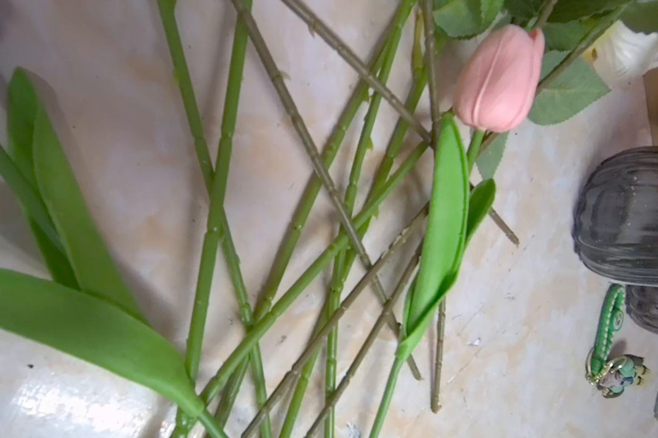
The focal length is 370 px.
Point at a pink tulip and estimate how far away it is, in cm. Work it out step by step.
Pixel: (497, 85)
Edges: (464, 68), (536, 86)
Size in pixels = √((536 - 464)² + (86 - 68)²) = 74 px
Actual size ≈ 3.4 cm
Distance from the camera = focal length · actual size / size in pixels = 370 · 3.4 / 74 = 17.0 cm
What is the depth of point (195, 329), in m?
0.15
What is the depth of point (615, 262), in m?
0.29
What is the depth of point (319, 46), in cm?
16.8
